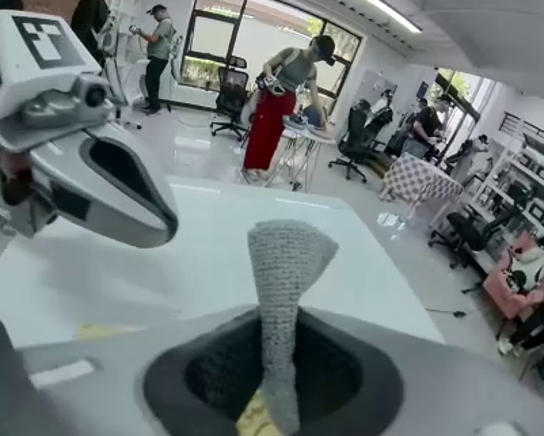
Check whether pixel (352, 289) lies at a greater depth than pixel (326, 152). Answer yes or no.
No
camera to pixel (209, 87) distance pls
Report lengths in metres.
3.67
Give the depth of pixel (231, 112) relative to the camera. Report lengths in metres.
2.82
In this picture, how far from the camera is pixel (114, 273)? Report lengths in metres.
0.21
